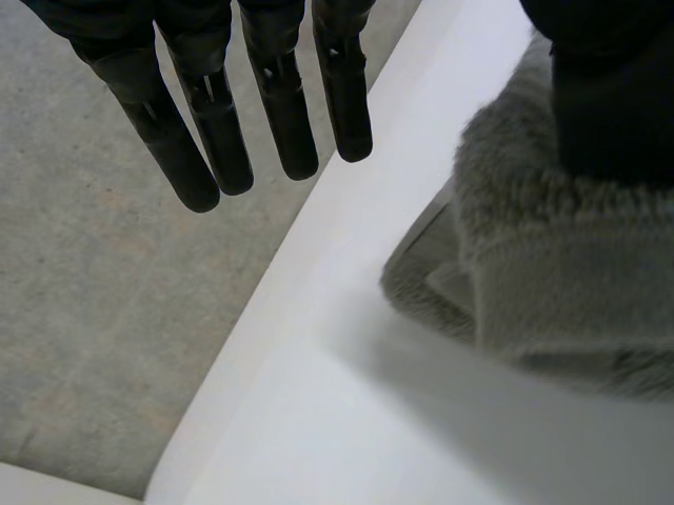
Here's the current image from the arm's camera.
Tell me the distance from the viewpoint to the surface at x=258, y=423. In inches, please.
13.0
What's the distance between the surface at x=258, y=423 and the surface at x=277, y=275 in inches?
7.5
Which one's further back, the surface at x=387, y=177 or the surface at x=118, y=426?
surface at x=118, y=426
How far from the camera would you say the surface at x=277, y=275 is in inches?
19.1
Please report the distance between the lens and the surface at x=119, y=477. In inches, please.
18.9
Between the surface at x=118, y=426 and the surface at x=119, y=477, how far is it in inches?
2.4
From the camera, how far is the surface at x=197, y=307 in inches?
19.9
